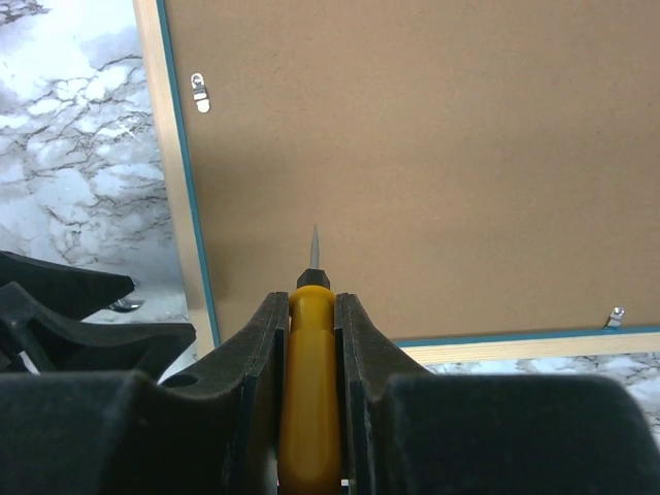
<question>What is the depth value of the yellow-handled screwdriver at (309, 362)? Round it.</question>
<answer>4 inches</answer>
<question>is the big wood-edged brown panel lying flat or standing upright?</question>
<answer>it's lying flat on the marble-patterned surface.</answer>
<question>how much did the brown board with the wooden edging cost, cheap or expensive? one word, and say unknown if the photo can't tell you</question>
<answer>unknown</answer>
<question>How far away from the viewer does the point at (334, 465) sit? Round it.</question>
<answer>3 inches</answer>
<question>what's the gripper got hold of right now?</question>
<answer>it's holding a tool with a yellow handle and a thin pointed metal tip.</answer>
